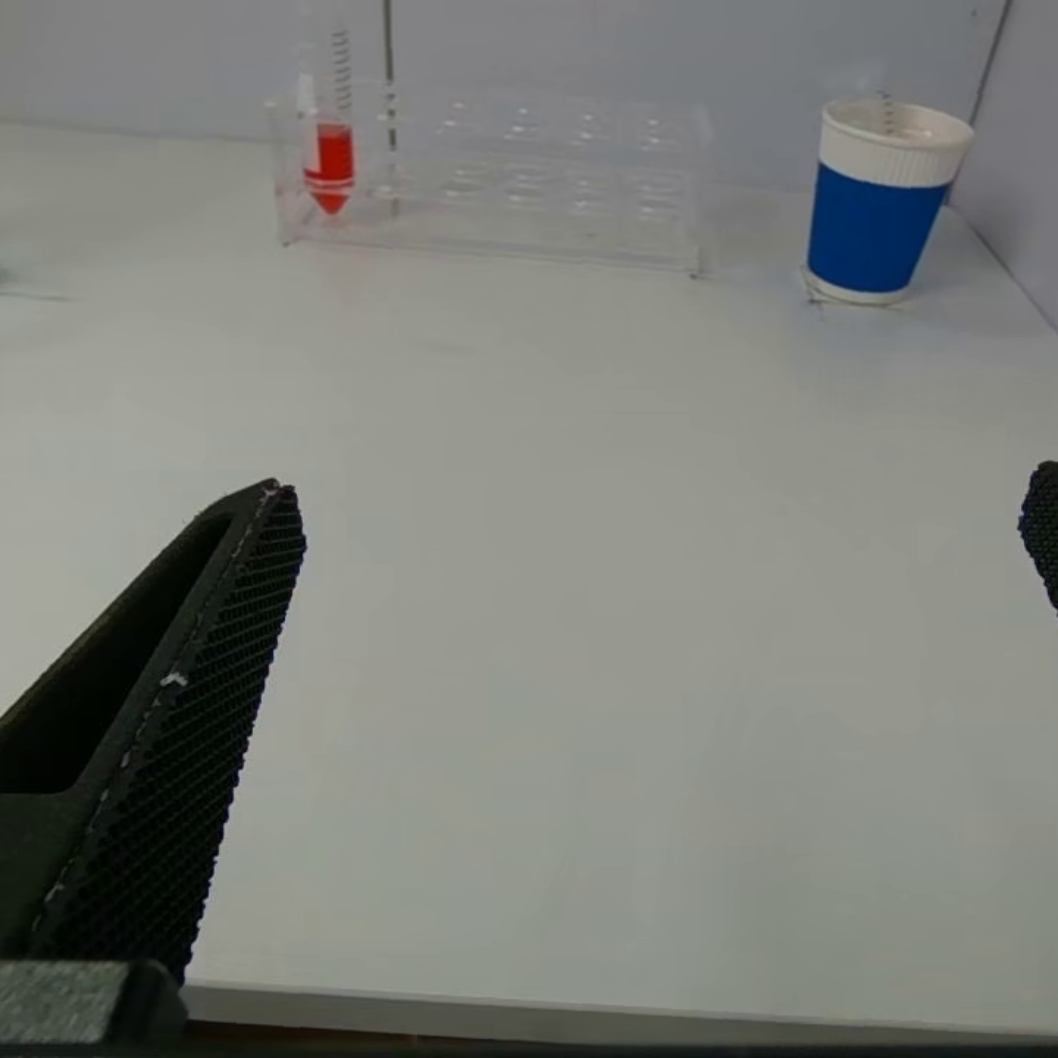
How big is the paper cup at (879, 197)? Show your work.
True span ≈ 11.1 cm
Endpoints: (854, 301), (903, 103)
Apparent span = sqrt((903 - 854)^2 + (301 - 103)^2) = 204 px
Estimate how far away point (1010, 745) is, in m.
0.281
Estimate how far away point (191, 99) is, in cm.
65.8
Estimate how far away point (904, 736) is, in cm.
28.1
